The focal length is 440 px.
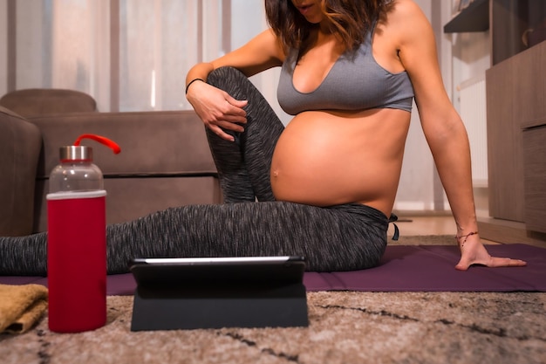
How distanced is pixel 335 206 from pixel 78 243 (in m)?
0.54

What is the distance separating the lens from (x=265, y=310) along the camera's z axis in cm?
58

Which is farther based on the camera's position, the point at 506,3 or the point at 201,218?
the point at 506,3

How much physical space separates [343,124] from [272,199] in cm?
31

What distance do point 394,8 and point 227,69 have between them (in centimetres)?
43

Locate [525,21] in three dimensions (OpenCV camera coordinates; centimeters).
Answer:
(108, -69, 188)

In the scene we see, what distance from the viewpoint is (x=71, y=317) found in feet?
1.81

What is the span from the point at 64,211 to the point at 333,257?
0.54 meters

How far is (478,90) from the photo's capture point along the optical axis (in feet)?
8.36

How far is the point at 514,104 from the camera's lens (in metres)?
1.68

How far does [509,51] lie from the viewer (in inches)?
75.2

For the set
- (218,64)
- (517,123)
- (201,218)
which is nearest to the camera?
(201,218)

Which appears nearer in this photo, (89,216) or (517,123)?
(89,216)

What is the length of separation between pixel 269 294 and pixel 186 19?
2.55 metres

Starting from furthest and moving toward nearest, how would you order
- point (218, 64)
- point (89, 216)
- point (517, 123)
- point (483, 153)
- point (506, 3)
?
point (483, 153) > point (506, 3) > point (517, 123) > point (218, 64) > point (89, 216)

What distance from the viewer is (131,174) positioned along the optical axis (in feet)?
5.34

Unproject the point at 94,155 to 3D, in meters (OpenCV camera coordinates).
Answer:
(-0.66, -0.10, 1.61)

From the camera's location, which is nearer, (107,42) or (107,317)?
(107,317)

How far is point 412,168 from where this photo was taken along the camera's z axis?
288cm

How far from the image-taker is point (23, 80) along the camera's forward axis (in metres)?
2.73

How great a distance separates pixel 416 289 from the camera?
78 centimetres

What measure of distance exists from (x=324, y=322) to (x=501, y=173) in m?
1.50

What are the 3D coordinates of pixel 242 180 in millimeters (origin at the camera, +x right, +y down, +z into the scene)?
(-81, -5, 1139)
